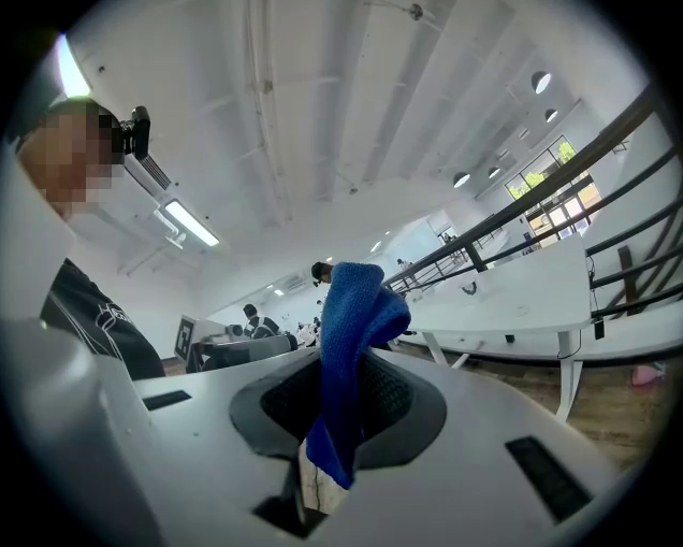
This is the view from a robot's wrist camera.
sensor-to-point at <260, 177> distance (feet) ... 8
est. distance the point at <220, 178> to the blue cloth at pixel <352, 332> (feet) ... 11
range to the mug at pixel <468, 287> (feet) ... 2
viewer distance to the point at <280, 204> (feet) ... 11
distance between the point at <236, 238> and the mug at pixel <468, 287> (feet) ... 14
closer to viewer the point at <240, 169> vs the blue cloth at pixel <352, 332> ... blue cloth at pixel <352, 332>
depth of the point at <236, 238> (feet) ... 11
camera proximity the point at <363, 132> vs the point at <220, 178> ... point at <220, 178>
